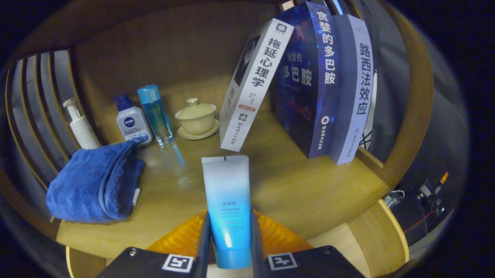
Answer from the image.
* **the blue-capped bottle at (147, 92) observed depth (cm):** 25
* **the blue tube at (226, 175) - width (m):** 0.03
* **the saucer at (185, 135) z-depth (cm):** 31
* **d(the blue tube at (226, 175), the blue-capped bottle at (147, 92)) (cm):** 24
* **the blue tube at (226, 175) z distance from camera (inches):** 5
